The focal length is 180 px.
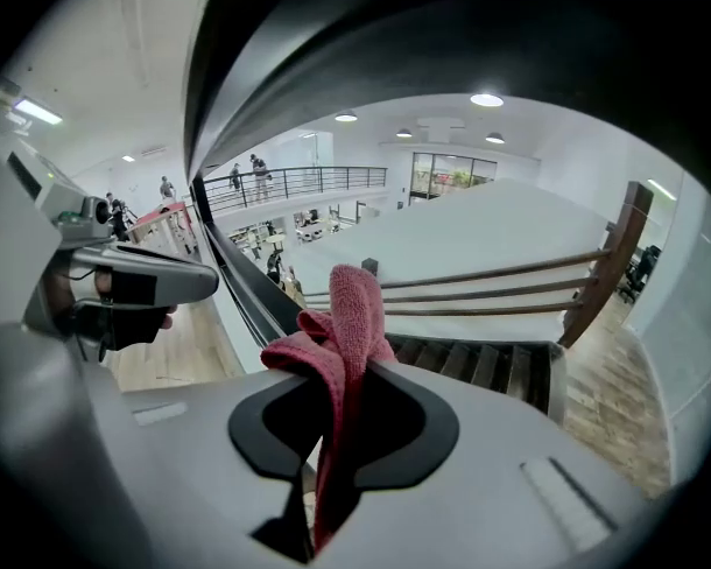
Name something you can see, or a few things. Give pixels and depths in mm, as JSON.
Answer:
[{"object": "cloth", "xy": [343, 324], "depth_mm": 91}]

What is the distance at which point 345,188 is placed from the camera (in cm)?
549.6

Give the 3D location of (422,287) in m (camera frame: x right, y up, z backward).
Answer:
(0.607, -0.029, -1.538)

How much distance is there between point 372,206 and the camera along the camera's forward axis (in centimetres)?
747.6

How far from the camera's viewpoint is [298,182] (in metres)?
4.511

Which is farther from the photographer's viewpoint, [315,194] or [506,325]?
[315,194]

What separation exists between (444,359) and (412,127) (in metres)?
6.239

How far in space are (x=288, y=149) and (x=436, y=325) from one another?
7113 mm

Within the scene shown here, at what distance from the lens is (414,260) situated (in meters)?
1.503

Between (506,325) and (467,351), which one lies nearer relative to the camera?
(506,325)

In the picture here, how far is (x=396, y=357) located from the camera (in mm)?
1582

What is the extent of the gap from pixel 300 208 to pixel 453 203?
4.290 m

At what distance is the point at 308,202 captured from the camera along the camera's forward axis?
4.490 m

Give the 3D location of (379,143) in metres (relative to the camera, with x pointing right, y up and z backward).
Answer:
(0.926, 5.233, -5.428)

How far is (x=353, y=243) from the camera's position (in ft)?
6.426

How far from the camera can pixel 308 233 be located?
17.649 feet

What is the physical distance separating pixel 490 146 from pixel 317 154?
531.9 cm

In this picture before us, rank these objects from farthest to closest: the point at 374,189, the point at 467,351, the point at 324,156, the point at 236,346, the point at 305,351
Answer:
the point at 374,189 > the point at 324,156 > the point at 467,351 > the point at 236,346 > the point at 305,351
